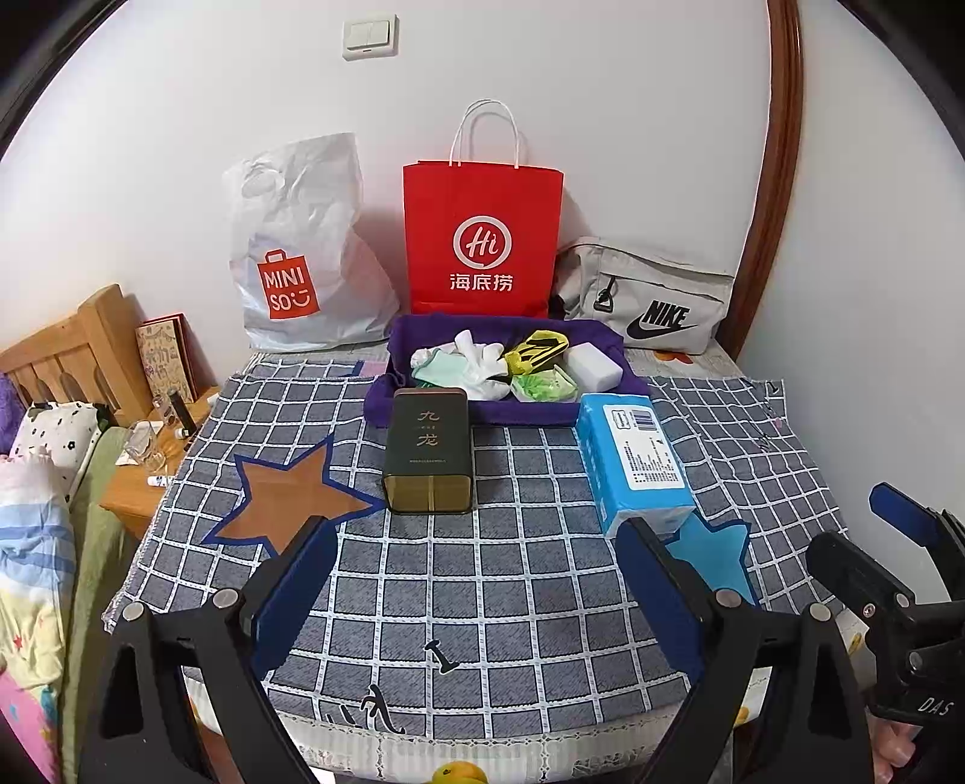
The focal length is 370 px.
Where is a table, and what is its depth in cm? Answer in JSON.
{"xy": [543, 603], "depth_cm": 28.5}
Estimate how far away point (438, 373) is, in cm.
47.2
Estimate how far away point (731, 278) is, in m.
0.542
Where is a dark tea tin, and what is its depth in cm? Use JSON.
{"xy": [429, 450], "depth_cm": 32.8}
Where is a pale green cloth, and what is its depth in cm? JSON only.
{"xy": [444, 368], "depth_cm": 47.7}
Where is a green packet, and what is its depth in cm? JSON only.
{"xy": [543, 386], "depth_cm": 45.1}
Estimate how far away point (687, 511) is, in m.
0.308
